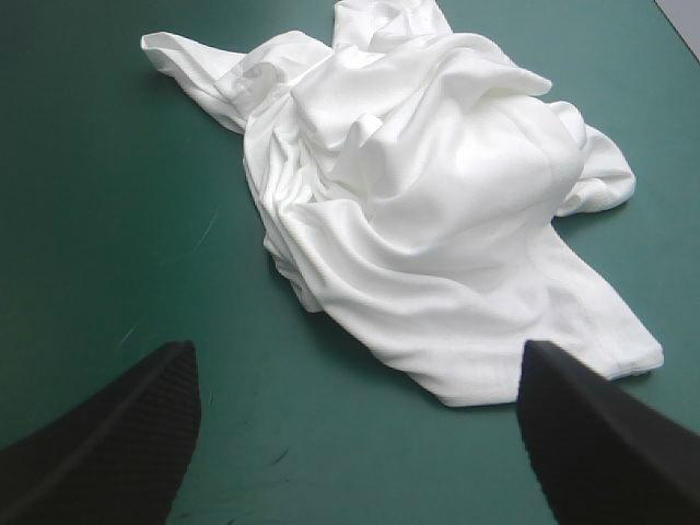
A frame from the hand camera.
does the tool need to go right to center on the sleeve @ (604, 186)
Yes
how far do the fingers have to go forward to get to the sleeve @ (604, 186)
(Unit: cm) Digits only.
21.6
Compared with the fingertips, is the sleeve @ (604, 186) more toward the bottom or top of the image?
Top
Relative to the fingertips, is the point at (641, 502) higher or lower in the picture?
Lower
